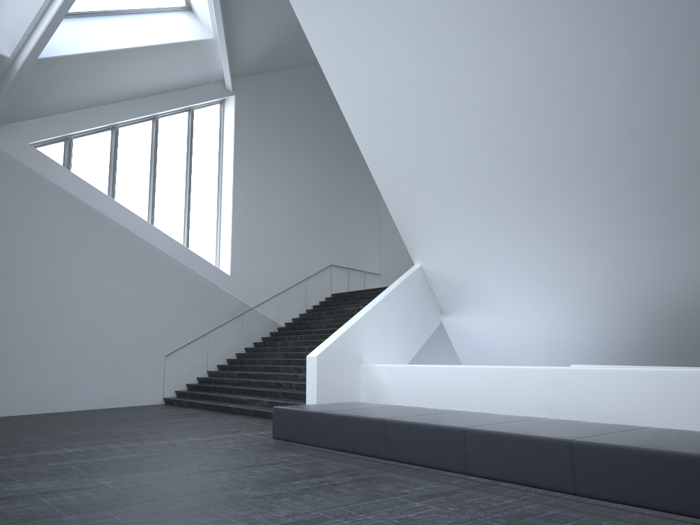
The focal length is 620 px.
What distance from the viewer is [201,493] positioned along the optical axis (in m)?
5.75

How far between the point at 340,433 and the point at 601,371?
4.05 meters

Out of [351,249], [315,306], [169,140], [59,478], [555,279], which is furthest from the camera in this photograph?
[351,249]

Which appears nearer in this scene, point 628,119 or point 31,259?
point 628,119

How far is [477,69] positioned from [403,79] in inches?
69.7

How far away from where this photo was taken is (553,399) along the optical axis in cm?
945

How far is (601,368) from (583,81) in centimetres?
418

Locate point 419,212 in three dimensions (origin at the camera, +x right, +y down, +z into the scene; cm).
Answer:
(167, -120, 1476)

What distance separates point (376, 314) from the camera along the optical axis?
551 inches

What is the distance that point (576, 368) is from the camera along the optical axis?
30.2 ft

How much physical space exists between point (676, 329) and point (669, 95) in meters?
5.42

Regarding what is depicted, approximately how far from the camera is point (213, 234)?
19368 millimetres

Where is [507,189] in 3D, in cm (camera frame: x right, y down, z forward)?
(307, -142, 1197)

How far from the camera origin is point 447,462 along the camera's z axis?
20.0ft

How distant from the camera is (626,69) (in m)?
8.39

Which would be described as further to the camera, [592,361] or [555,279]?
[592,361]

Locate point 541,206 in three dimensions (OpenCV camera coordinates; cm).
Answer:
(364, -106, 1172)

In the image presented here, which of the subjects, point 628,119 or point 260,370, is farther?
point 260,370

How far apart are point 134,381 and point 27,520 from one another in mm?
11506

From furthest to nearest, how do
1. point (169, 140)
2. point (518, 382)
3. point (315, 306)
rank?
point (315, 306), point (169, 140), point (518, 382)

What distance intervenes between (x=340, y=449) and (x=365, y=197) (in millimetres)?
18995

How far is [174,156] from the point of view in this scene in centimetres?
1836

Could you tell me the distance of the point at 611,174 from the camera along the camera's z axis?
998 centimetres
